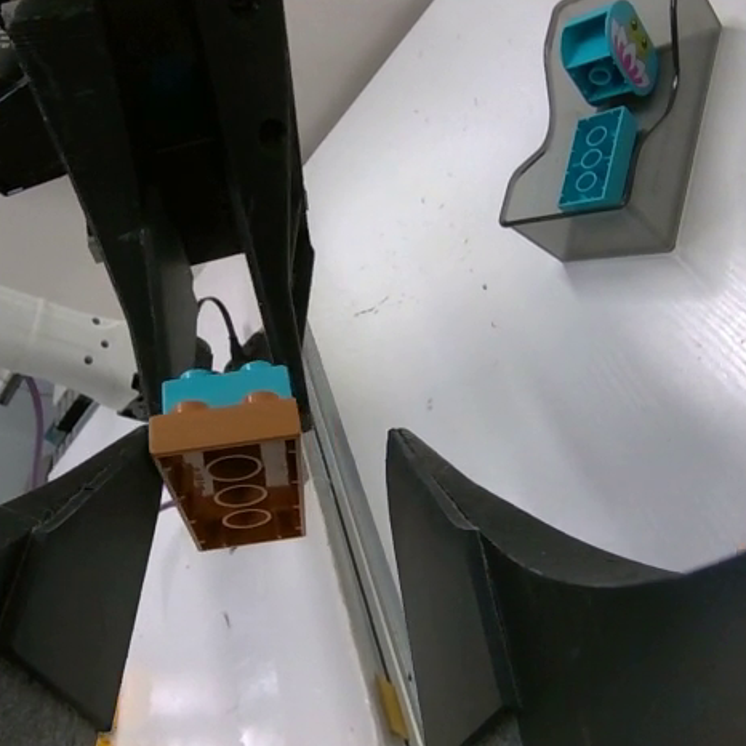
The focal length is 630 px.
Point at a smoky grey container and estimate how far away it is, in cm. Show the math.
Position in the image: (676, 156)
Endpoints: (550, 103), (698, 135)
Apparent span = √((698 − 550)² + (135 − 103)²) = 151 px
True span ≈ 8.9 cm
Depth = focal length × true span ÷ apparent span = 630 × 8.9 ÷ 151 = 37.1 cm
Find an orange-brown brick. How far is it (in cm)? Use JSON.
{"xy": [232, 479], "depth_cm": 14.2}
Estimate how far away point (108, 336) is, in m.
0.503
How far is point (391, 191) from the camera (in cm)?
58.9
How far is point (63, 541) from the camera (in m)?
0.087
